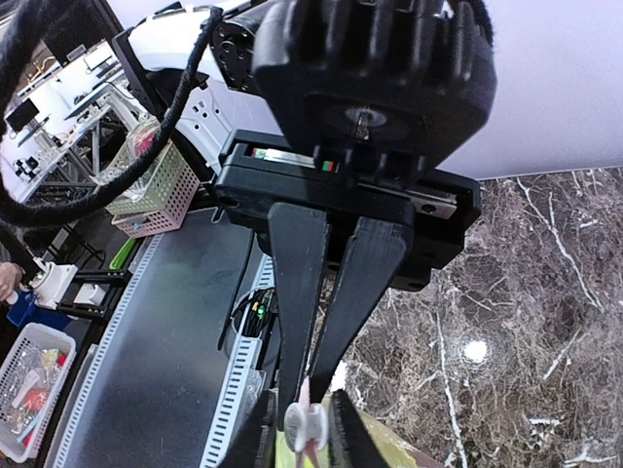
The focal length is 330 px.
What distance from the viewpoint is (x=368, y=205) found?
0.109 meters

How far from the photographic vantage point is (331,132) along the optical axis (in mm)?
62

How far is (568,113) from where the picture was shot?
17.27 inches

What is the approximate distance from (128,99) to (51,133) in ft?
8.587

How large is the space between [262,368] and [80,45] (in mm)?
819

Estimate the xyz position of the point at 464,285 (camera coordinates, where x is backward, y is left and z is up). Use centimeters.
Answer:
(-43.3, -23.1, -7.2)

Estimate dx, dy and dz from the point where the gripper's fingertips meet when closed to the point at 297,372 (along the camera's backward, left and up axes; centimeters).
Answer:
(-0.9, 0.2, 0.7)

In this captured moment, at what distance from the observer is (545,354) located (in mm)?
321

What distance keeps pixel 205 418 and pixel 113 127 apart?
3981 mm

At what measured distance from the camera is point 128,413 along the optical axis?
48.4cm

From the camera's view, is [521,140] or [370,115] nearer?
[370,115]

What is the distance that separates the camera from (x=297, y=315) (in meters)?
0.104

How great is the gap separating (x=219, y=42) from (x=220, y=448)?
47.6 centimetres

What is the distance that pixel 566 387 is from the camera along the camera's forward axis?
0.282m

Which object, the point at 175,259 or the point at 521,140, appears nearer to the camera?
the point at 521,140

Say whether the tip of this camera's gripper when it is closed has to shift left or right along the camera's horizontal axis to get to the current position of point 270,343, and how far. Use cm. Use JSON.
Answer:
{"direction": "left", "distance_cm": 5.0}

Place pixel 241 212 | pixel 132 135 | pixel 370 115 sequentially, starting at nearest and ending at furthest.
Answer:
pixel 370 115 → pixel 241 212 → pixel 132 135

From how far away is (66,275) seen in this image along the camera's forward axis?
2.687 ft

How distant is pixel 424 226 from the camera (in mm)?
125

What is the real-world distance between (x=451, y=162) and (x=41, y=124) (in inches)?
133.86

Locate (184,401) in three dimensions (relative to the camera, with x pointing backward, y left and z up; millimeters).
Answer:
(-469, 190, -267)

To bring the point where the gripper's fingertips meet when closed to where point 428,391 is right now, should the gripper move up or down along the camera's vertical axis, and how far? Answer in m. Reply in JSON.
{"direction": "down", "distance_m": 0.140}

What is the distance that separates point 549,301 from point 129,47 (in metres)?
0.612

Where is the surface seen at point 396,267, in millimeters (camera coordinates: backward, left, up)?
(-105, -30, -11)

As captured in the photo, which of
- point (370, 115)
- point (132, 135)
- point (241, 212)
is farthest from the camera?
point (132, 135)

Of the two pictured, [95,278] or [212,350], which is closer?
[212,350]

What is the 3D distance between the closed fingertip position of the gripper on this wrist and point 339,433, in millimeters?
25
